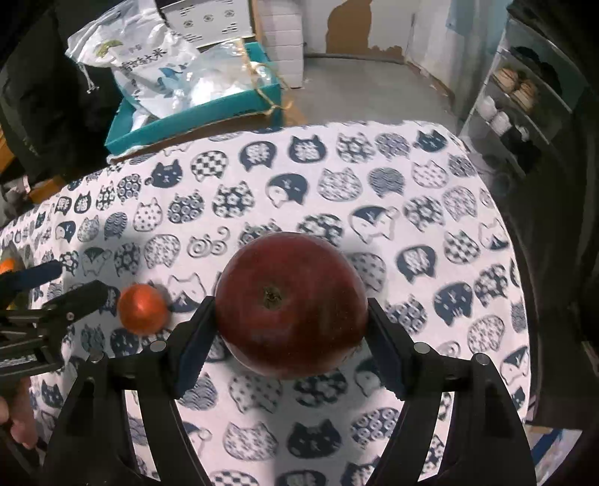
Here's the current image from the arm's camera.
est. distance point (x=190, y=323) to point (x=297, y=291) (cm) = 4.7
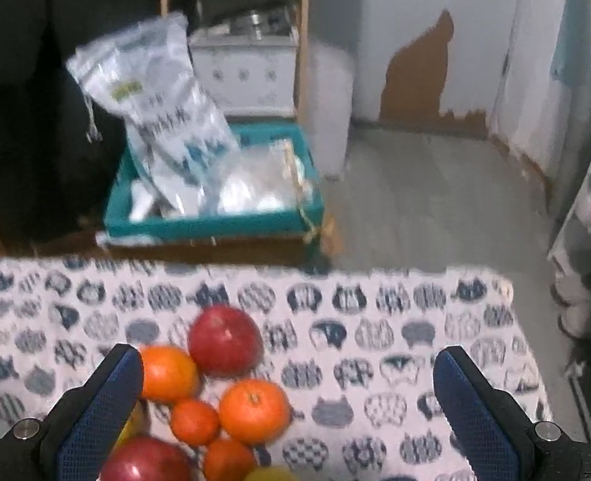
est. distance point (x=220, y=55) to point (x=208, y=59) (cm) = 2.7
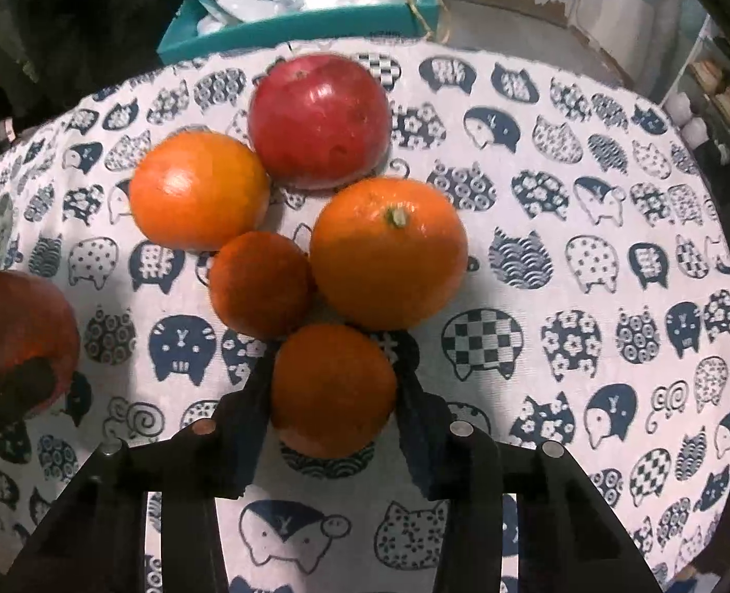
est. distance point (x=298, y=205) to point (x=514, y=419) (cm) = 15.2
